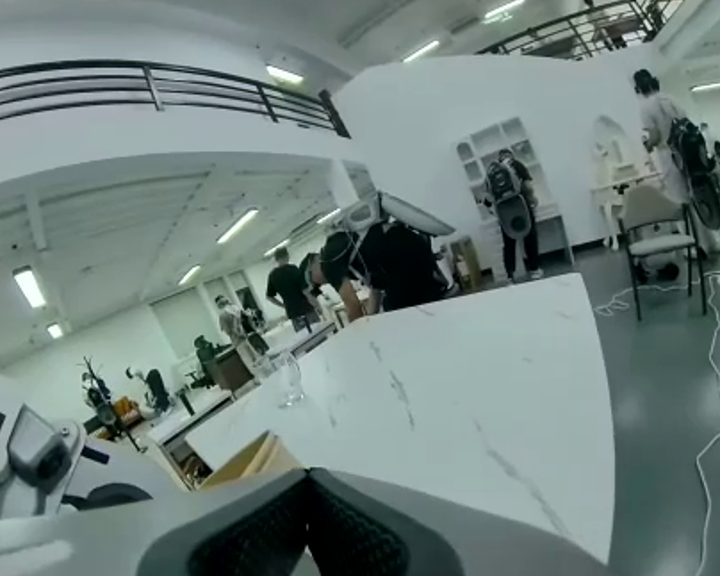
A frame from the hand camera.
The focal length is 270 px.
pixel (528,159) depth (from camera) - 362 centimeters
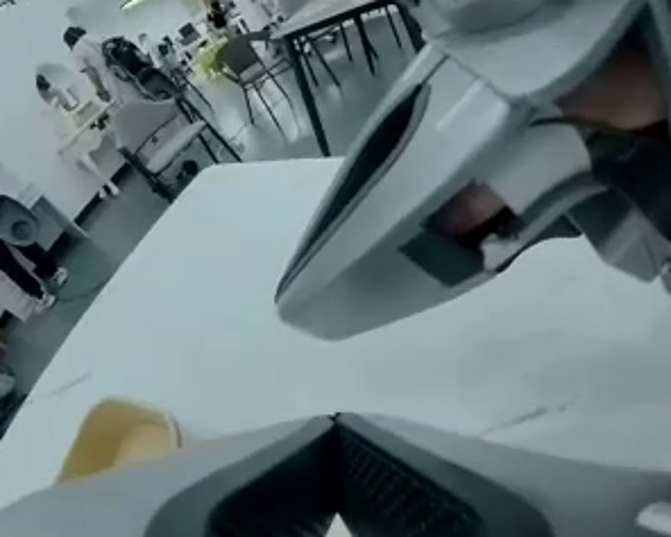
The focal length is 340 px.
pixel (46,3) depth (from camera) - 279 centimeters
